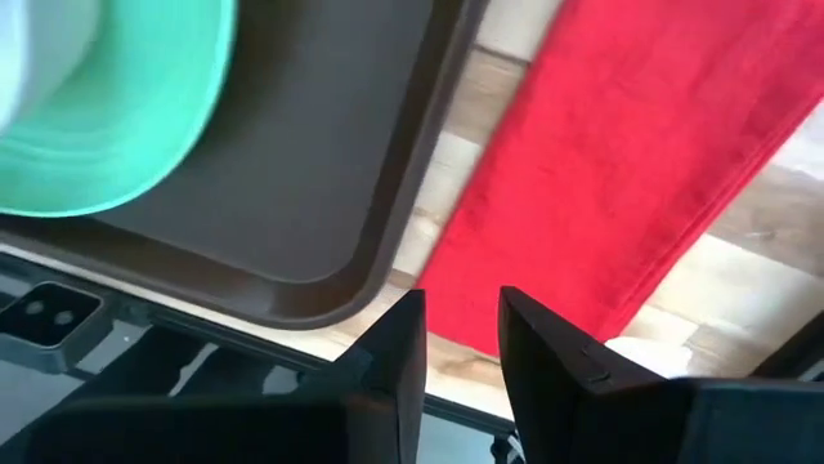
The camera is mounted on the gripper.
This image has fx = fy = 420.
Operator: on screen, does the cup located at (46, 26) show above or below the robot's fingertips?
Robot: Above
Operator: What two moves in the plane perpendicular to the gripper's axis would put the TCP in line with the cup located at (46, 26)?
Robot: 14.3 centimeters left, 7.2 centimeters up
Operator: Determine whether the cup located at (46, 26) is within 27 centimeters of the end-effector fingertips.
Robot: Yes
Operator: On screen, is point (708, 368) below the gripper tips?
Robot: Yes
